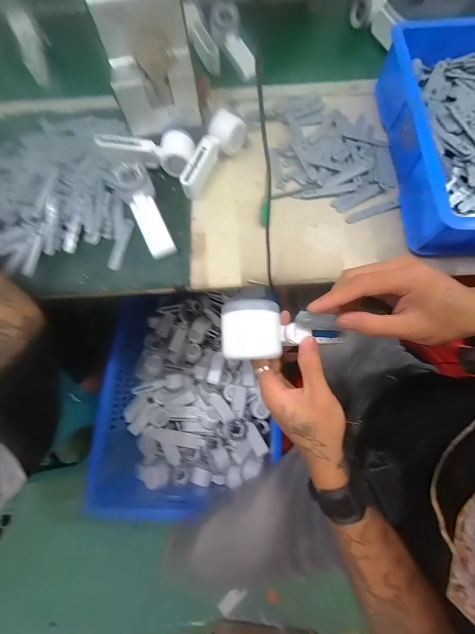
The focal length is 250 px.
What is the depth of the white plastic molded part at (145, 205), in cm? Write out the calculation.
Edges: (125, 163), (163, 257)
True size ≈ 17.1 cm
Size in pixels = √((163 - 125)² + (257 - 163)²) = 101 px
Distance = focal length · true size / size in pixels = 250 · 17.1 / 101 = 42.3 cm
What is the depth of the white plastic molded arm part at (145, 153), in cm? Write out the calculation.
Edges: (95, 135), (189, 160)
True size ≈ 17.5 cm
Size in pixels = √((189 - 95)² + (160 - 135)²) = 97 px
Distance = focal length · true size / size in pixels = 250 · 17.5 / 97 = 45.1 cm
